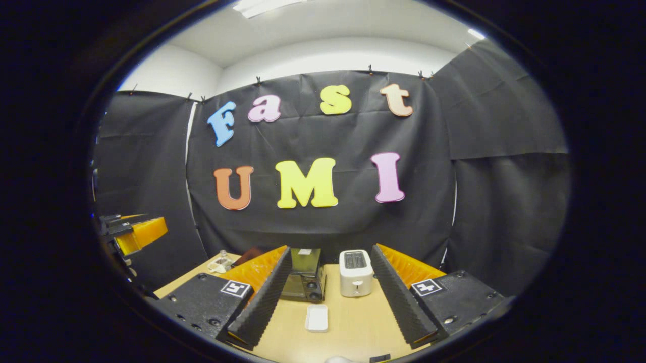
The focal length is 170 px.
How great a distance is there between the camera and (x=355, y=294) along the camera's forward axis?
49.9 cm

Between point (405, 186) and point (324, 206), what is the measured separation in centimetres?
49.5

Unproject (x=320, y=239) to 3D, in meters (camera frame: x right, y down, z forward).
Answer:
(-0.031, 0.368, 0.915)

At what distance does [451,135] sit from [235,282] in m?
1.18

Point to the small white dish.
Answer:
(317,317)

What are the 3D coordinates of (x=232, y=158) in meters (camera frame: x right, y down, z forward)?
(-0.647, -0.216, 0.968)

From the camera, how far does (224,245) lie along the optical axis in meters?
0.99

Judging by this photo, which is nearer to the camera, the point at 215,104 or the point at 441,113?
the point at 441,113

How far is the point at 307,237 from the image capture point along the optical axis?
920 mm

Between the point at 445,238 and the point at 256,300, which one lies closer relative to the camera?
the point at 256,300

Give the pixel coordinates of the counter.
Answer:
[353, 327]

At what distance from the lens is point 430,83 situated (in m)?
0.78

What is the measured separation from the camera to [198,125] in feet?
3.11

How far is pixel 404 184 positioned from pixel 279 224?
799 millimetres

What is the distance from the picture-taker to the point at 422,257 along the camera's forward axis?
850 mm

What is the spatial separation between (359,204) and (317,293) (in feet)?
1.92

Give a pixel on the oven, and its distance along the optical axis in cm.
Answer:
(306, 280), 46.6 cm

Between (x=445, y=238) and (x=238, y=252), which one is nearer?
(x=445, y=238)

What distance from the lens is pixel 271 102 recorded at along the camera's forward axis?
0.91m

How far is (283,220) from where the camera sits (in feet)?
3.10

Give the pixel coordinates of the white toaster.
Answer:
[356,272]
